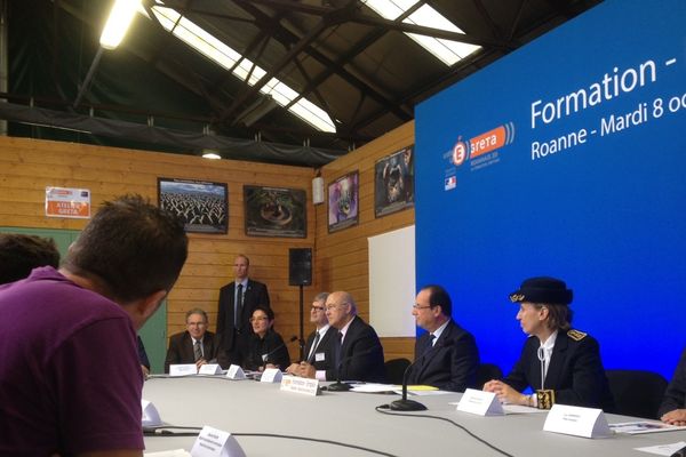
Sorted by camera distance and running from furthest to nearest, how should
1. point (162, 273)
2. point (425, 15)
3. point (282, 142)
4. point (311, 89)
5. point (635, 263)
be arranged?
point (282, 142) > point (311, 89) > point (425, 15) > point (635, 263) > point (162, 273)

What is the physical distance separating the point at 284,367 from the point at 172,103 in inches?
207

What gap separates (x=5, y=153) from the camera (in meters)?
6.90

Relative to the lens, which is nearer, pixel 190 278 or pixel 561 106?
pixel 561 106

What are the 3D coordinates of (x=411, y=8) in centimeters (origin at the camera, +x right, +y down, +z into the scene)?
(68, -219, 671)

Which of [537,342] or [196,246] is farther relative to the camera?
[196,246]

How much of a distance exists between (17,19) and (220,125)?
2875 millimetres

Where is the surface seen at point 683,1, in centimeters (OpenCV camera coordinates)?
(175, -117, 347)

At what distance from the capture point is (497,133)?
484 cm

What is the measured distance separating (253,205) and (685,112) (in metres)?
5.50

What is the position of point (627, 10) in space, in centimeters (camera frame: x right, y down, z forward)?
(162, -124, 383)

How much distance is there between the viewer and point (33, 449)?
2.93 ft

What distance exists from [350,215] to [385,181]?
0.89 meters

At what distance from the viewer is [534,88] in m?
4.49

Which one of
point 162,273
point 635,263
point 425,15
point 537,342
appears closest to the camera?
point 162,273

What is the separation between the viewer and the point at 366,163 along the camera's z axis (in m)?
7.29

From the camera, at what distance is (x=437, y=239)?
18.3 feet

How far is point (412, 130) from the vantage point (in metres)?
6.36

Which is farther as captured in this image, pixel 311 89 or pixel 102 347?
pixel 311 89

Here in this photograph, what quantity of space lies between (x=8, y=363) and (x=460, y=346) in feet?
9.80

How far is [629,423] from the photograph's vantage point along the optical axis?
200 centimetres

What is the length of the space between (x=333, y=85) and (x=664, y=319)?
6.02 metres

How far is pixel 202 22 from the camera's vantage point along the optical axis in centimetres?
845
